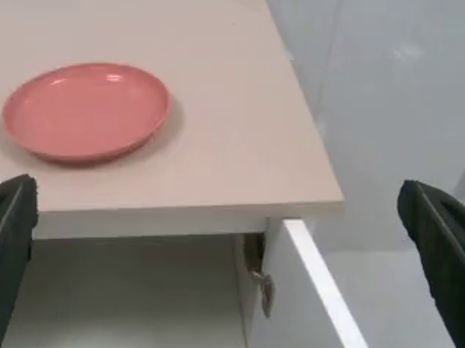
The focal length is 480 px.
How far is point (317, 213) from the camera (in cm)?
44.1
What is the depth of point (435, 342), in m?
1.147
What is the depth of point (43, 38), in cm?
65.0
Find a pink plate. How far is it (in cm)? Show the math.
Location: (86, 111)
Opposite edges: (3, 112), (168, 112)
Size in pixels = 168 - 3 = 165 px
Real size ≈ 16.8 cm
Distance from the camera = focal length × real size / size in pixels = 480 × 16.8 / 165 = 48.9 cm
